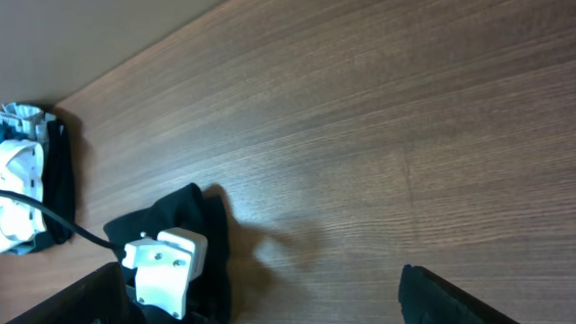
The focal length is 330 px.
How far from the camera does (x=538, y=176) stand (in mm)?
291

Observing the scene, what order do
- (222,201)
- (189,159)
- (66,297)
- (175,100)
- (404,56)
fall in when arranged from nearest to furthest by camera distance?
(66,297) < (404,56) < (222,201) < (189,159) < (175,100)

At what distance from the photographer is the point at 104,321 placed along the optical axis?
8.0cm

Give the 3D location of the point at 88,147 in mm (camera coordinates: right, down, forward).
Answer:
(-371, -27, 593)

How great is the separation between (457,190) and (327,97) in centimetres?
16.8

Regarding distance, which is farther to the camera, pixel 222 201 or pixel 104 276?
pixel 222 201

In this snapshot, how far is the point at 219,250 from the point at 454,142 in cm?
29.6

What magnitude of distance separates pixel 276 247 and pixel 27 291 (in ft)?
1.853

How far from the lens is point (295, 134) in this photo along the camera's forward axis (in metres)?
0.402

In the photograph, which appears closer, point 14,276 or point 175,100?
point 175,100

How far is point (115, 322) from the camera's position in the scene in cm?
8.6

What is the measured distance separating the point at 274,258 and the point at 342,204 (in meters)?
0.104

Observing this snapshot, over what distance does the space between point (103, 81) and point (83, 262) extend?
1.079 feet

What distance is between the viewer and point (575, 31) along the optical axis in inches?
11.62

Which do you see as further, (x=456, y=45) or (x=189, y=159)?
(x=189, y=159)

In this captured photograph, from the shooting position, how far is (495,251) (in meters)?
0.296

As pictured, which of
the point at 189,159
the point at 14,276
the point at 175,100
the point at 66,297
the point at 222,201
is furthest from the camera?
the point at 14,276

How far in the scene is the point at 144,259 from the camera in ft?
0.941

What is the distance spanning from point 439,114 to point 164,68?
0.414 metres

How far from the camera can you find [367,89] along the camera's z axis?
1.213 feet

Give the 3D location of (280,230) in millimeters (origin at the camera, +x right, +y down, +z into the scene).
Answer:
(-9, 80, 391)

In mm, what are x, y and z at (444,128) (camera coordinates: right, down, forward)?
(152, -33, 329)

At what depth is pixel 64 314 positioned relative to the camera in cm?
6.4
